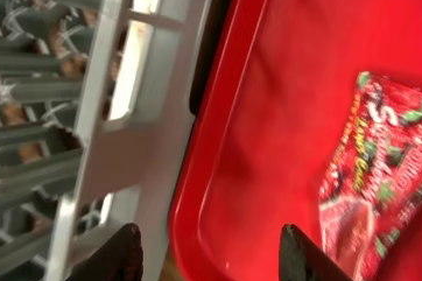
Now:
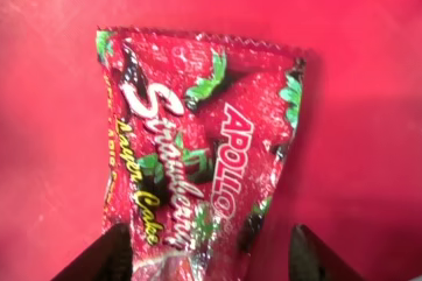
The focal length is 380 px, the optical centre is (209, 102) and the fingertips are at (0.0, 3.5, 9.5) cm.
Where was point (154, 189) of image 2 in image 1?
[366, 161]
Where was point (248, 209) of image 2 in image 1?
[417, 188]
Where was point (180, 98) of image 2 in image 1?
[397, 117]
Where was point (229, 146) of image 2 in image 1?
[416, 150]
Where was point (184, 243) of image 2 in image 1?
[370, 197]
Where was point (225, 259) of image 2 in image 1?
[394, 212]
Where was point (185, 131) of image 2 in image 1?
[394, 135]
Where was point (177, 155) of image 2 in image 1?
[385, 147]
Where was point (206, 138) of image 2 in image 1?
[404, 142]
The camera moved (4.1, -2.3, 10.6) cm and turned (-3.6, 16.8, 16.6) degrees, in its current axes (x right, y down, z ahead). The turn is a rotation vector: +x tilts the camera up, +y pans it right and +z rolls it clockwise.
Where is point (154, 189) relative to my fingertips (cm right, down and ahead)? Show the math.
Same point in image 1: (366, 161)
Lens distortion: small
Without the rotation = (366, 161) rotated by (3.6, -16.8, -16.6) degrees = (253, 105)
Disparity in x = 253 - 154 = 99 px
Pixels from centre = 253 - 209 = 44 px
Depth = (focal length × move right - pixels from centre × move ahead) / disparity = (380 × 4.1 - 44 × 10.6) / 99 = (1558 - 466.4) / 99 = 1091.6 / 99 = 11.0 cm
Right of the camera = (x - centre x) × depth / focal length = (154 - 209) × 11.0 / 380 = -1.6 cm
Down from the camera = (y - centre y) × depth / focal length = (189 - 102) × 11.0 / 380 = 2.5 cm
Offset = (right, down, depth) - fingertips = (-1.6, 2.5, 11.0) - (0.0, 3.5, 9.5) = (-1.6, -1.0, 1.5) cm
If I closed now, would that point be between the fingertips? no
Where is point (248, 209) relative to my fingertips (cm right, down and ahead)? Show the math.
Same point in image 1: (417, 188)
Lens distortion: small
Without the rotation = (417, 188) rotated by (3.6, -16.8, -16.6) degrees = (300, 115)
Disparity in y = 115 - 209 = -94 px
Pixels from centre = 115 - 102 = 13 px
Depth = (focal length × move down - pixels from centre × move ahead) / disparity = (380 × (-2.3) - 13 × 10.6) / (-94) = (-874 - 137.8) / (-94) = -1011.8 / (-94) = 10.8 cm
Right of the camera = (x - centre x) × depth / focal length = (248 - 209) × 10.8 / 380 = 1.1 cm
Down from the camera = (y - centre y) × depth / focal length = (209 - 102) × 10.8 / 380 = 3.0 cm
Offset = (right, down, depth) - fingertips = (1.1, 3.0, 10.8) - (0.0, 3.5, 9.5) = (1.1, -0.5, 1.3) cm
If I closed now, would that point be between the fingertips? maybe
